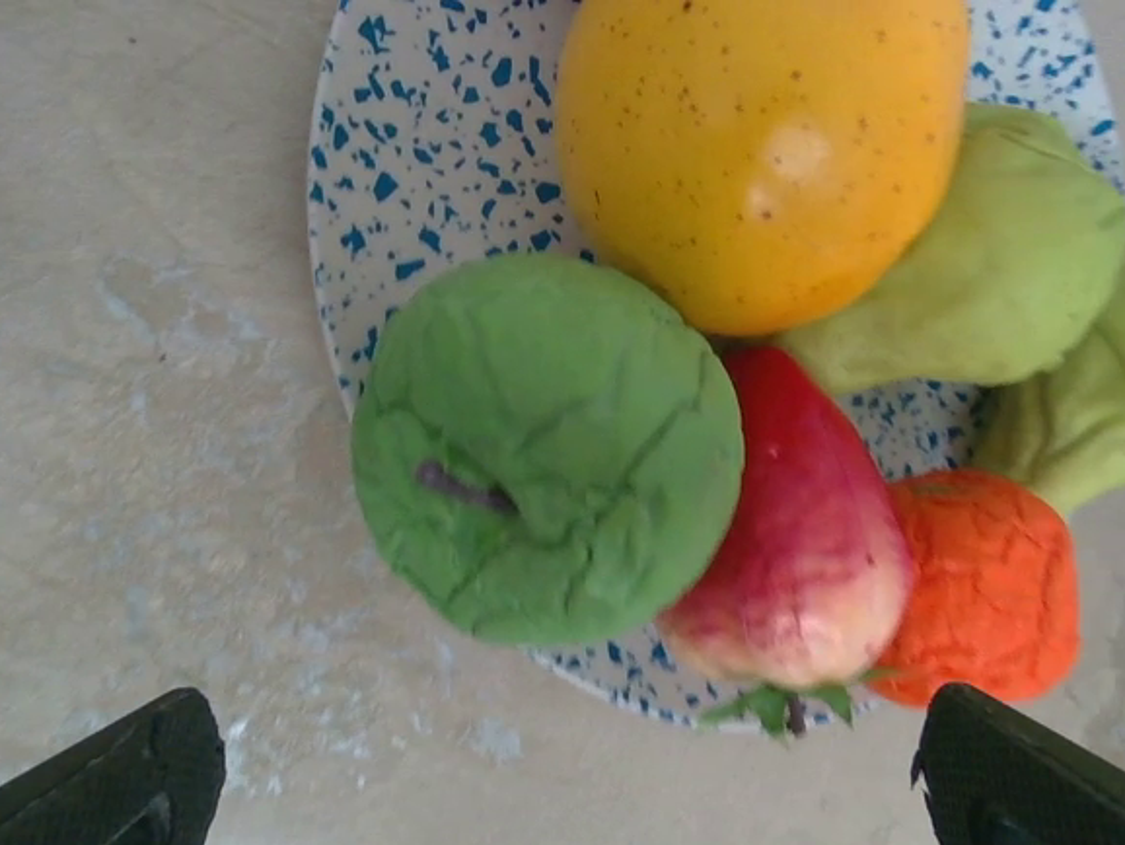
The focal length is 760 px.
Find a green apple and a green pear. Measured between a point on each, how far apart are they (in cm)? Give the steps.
Green apple: at (547, 448), depth: about 10.9 cm
Green pear: at (995, 273), depth: about 15.4 cm
Difference across the image: about 9.8 cm
Depth difference = 15.4 - 10.9 = 4.5 cm
Straight-line distance = sqrt(difference across the image^2 + depth difference^2) = sqrt(9.8^2 + 4.5^2) = 10.8 cm
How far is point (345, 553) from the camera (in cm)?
17.2
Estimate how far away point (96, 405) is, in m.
0.153
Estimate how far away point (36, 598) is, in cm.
15.0
